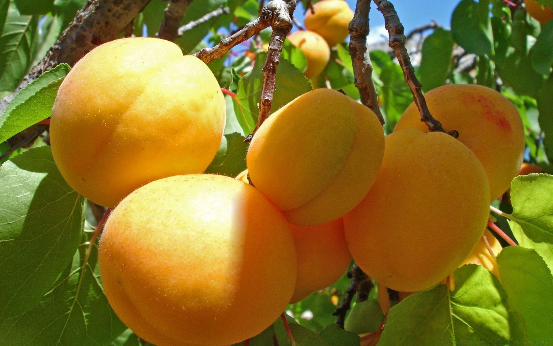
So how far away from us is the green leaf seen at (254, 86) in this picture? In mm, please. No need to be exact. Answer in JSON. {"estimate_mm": 241}
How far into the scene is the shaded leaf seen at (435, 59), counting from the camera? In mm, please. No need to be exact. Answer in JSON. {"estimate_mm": 355}
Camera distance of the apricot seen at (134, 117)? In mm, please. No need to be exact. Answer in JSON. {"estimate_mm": 173}
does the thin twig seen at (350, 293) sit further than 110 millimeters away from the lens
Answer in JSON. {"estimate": true}
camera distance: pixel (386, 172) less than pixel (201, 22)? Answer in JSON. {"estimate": true}
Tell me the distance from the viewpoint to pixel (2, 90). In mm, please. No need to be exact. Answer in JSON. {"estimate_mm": 298}
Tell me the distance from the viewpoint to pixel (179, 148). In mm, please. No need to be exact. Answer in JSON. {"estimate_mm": 178}
